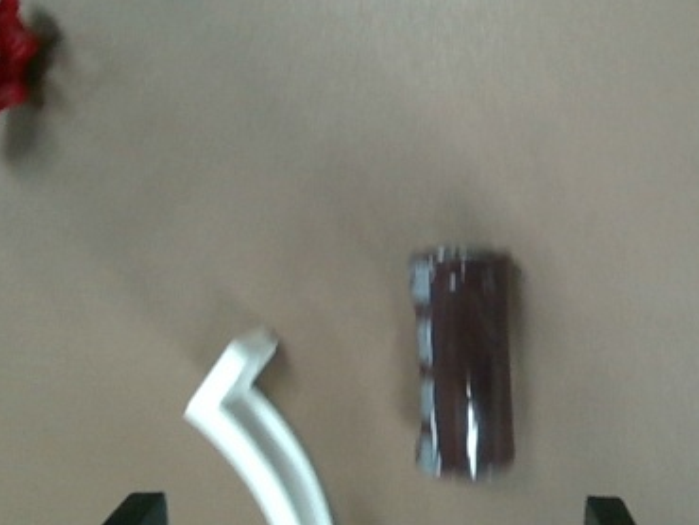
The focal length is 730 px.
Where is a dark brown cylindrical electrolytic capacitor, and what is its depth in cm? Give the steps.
Pixel: (460, 282)
Edges: (460, 248), (463, 476)
Apparent span = sqrt((463 - 460)^2 + (476 - 248)^2) = 228 px
Real span ≈ 6.3 cm
Distance = focal length * real span / apparent span = 730 * 6.3 / 228 = 20.2 cm
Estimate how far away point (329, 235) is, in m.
0.229
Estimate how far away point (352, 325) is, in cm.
23.1
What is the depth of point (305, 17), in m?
0.225
